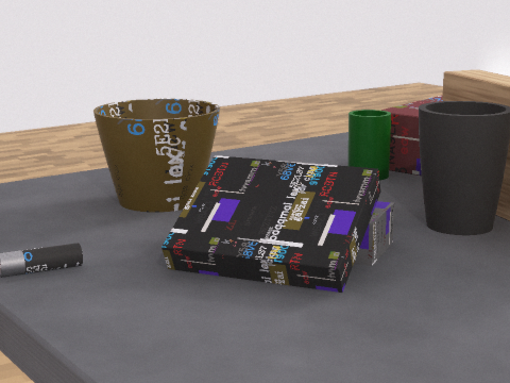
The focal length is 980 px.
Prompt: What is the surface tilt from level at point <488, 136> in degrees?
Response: 86°

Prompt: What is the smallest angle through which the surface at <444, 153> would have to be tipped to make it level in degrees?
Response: 85°

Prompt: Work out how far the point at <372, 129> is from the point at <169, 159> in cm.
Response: 18.5 centimeters

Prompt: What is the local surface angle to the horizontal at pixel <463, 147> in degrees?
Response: 86°

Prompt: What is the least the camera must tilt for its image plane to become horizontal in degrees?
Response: 76°

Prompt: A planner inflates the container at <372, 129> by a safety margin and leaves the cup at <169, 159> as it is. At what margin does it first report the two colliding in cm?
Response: 12.2 centimeters

